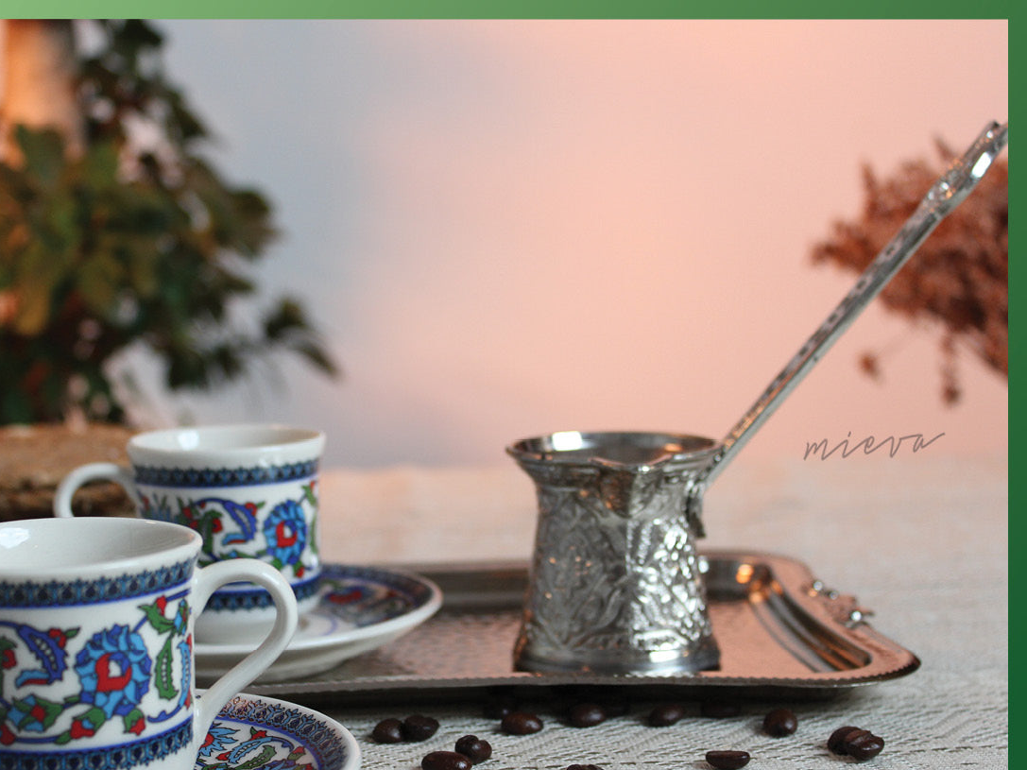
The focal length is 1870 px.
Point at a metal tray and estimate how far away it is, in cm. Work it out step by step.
Position in the image: (744, 623)
Opposite edges: (254, 683), (902, 648)
Apparent span = √((902 - 254)² + (683 - 648)²) = 649 px
True span ≈ 16.7 cm
Distance from the camera = focal length × true span / apparent span = 1870 × 16.7 / 649 = 48.1 cm
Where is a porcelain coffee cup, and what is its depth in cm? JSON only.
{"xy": [79, 666], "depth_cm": 35.6}
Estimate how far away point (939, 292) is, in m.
0.596
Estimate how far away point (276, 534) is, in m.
0.468
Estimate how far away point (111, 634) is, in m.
0.357
